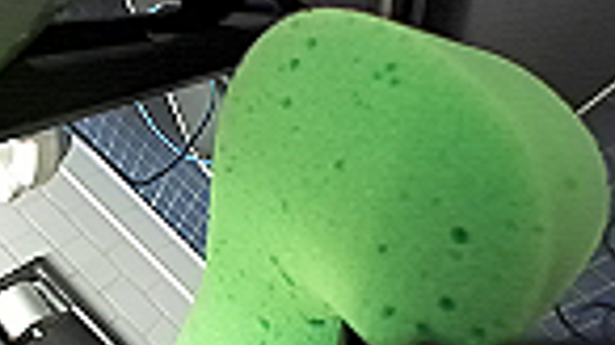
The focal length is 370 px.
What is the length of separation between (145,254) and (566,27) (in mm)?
1084

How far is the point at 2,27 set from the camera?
0.089 meters

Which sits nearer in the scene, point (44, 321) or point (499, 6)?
point (499, 6)

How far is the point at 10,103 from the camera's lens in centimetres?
10.9

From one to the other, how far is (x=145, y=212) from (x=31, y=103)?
1.110m

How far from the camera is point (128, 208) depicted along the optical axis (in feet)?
3.658

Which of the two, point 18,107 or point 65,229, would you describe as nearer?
point 18,107

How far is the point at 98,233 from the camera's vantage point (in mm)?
1034

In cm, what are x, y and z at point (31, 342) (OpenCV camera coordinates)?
(-61.4, 38.0, 82.2)

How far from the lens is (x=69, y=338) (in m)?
0.856

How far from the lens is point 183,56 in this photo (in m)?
0.162

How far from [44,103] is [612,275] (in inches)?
32.45

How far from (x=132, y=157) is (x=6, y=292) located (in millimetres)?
408

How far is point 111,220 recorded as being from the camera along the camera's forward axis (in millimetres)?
1071

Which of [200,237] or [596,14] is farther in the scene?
[200,237]

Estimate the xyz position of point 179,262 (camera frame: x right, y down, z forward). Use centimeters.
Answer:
(-38.0, 26.9, 109.6)

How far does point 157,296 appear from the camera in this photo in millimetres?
1016
